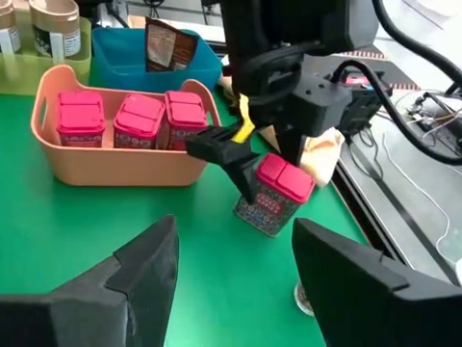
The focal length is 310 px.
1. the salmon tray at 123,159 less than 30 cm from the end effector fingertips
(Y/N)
Y.
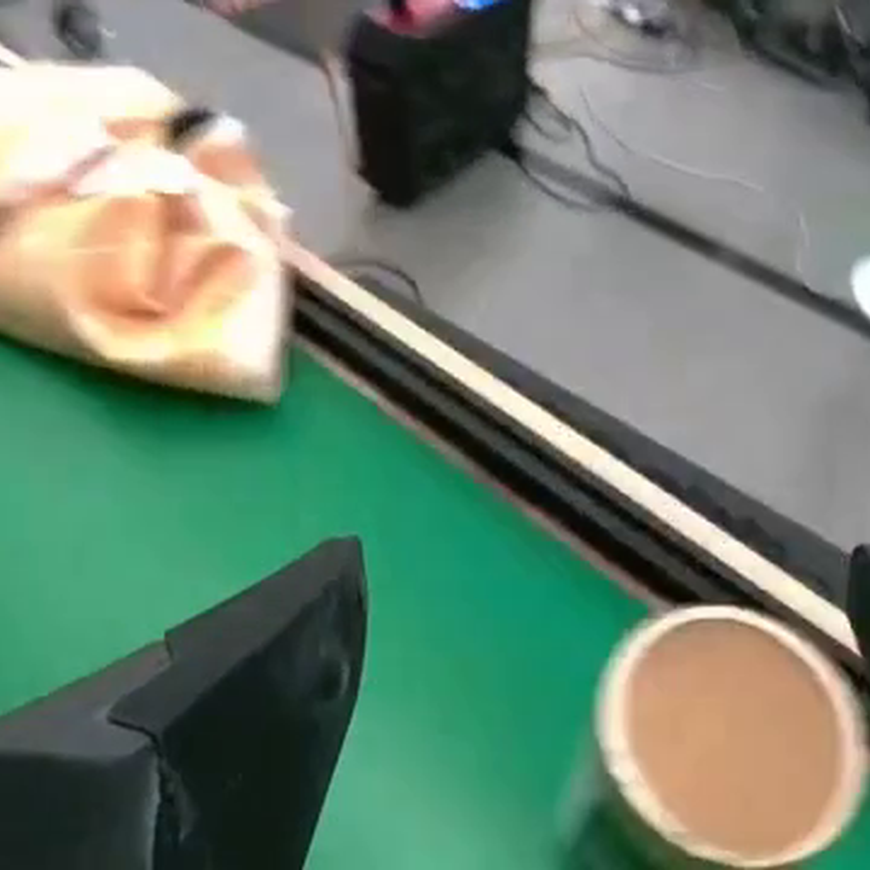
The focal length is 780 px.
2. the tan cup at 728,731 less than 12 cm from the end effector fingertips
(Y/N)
Y.
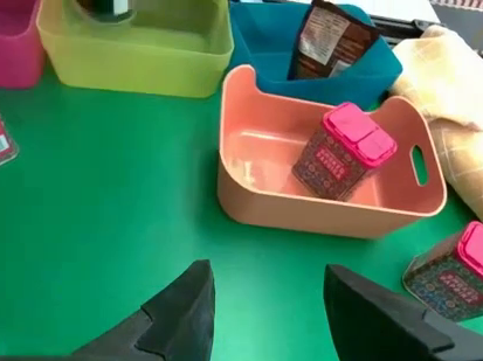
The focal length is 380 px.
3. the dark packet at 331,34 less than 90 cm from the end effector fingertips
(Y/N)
Y.
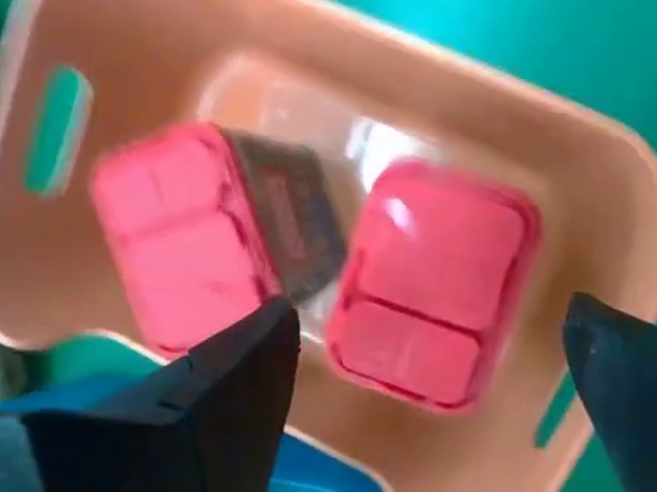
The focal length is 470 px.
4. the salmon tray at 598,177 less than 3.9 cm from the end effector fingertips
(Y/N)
N.
